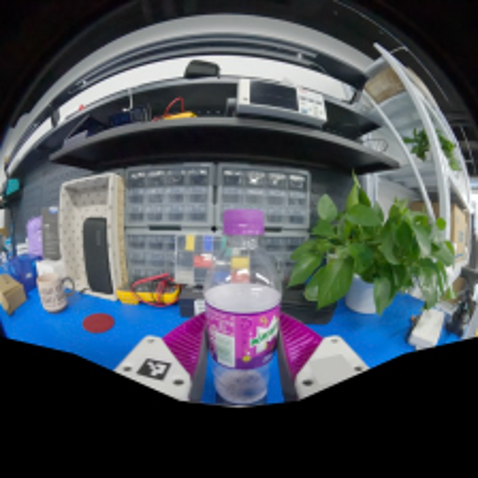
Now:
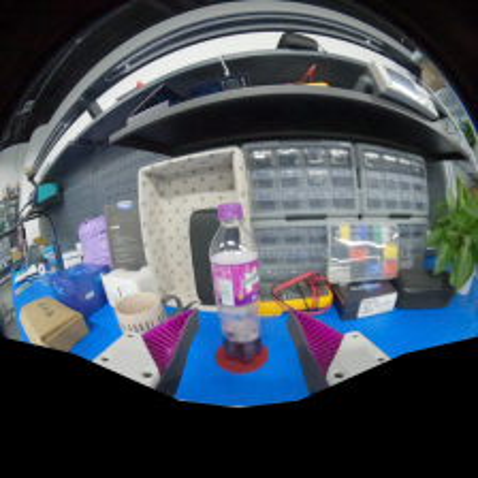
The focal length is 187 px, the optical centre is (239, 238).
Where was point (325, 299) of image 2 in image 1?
[169, 296]
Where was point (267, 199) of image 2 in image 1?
[137, 212]
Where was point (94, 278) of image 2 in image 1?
[32, 263]
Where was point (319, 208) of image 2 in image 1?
[175, 220]
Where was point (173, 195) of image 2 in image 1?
[82, 205]
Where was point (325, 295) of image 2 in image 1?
[170, 293]
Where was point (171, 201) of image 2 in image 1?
[80, 209]
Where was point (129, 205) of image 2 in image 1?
[55, 210]
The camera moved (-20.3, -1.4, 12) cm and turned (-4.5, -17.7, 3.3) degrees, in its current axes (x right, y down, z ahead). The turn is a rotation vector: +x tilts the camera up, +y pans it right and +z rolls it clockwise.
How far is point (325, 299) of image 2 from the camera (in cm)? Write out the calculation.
In image 1: (169, 296)
Lens distortion: too large to triangulate
Depth by eye: about 34.2 cm
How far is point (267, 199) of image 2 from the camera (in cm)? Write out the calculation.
In image 1: (137, 212)
Lens distortion: too large to triangulate
Depth by eye: about 41.4 cm
